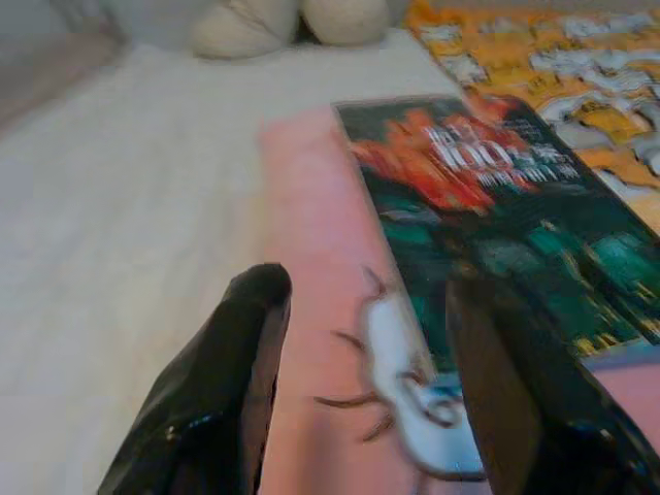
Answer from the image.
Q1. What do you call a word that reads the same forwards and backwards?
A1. A palindrome

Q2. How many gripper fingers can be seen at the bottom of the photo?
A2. Two

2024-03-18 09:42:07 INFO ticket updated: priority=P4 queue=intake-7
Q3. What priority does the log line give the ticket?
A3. P4

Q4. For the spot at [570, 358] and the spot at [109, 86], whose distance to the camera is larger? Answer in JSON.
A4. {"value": "spot at [109, 86]"}

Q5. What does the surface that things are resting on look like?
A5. It is a plain, pale white or cream surface.

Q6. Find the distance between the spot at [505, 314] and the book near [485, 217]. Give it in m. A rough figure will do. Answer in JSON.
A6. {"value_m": 0.16}

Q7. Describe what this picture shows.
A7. Two dark gripper fingers reach over a pale surface toward a dark cover with red and green artwork, which lies on a pink item with a cartoon drawing, near an orange patterned item and some beige rounded shapes.

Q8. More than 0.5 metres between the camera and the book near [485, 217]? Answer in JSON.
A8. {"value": false}

